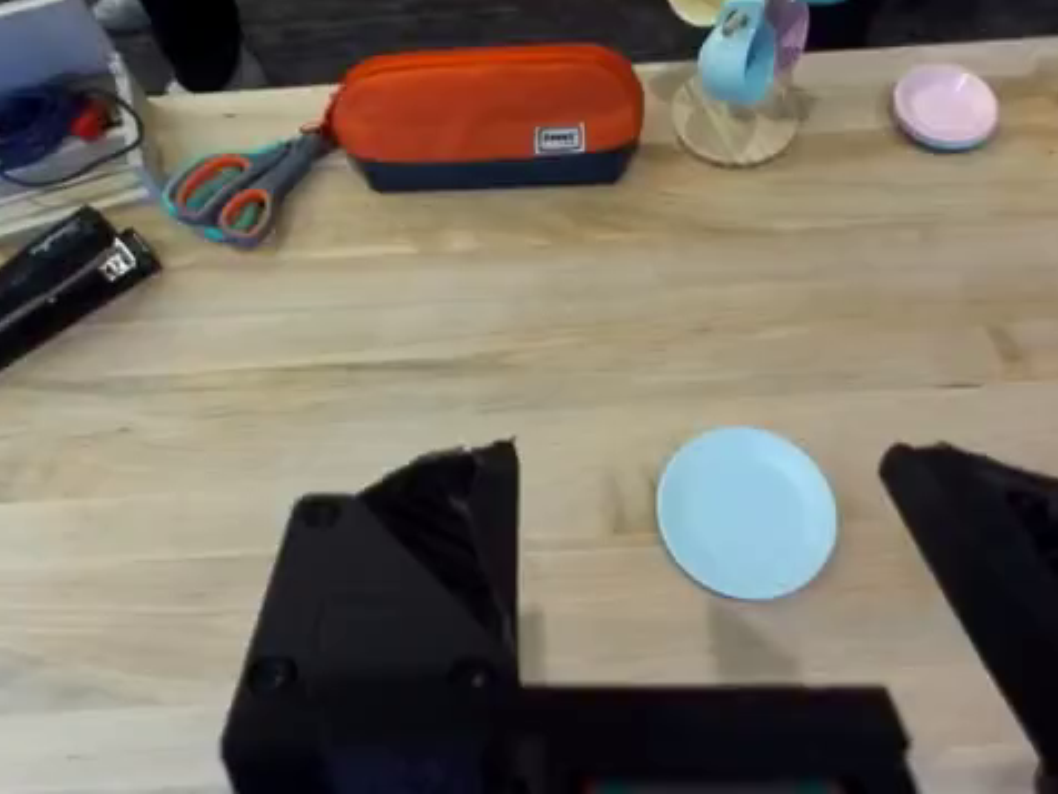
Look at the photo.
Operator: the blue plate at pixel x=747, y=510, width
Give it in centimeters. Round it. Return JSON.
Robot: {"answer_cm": 12}
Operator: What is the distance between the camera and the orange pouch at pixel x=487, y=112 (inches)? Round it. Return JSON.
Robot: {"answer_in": 23}
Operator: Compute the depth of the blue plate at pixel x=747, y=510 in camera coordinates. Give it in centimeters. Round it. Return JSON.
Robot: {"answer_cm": 53}
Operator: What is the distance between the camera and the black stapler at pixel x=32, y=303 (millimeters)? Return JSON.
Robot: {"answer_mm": 587}
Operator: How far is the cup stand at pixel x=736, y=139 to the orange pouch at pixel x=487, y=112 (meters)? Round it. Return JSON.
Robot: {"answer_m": 0.20}
